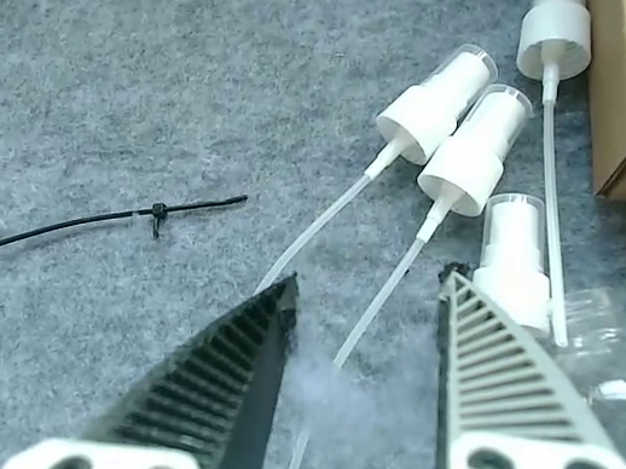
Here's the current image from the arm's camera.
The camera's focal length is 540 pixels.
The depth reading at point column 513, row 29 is 20 cm.
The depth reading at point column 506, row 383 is 9 cm.
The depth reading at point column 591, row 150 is 18 cm.
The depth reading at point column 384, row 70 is 21 cm.
